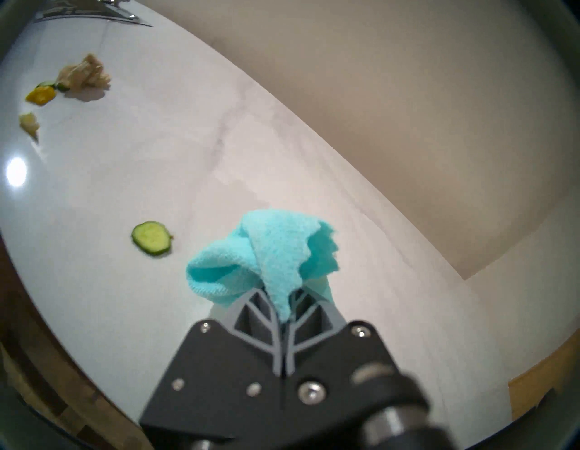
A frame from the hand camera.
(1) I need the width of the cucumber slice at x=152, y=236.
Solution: Approximately 1.0 in
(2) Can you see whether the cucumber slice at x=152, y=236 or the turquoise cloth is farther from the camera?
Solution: The cucumber slice
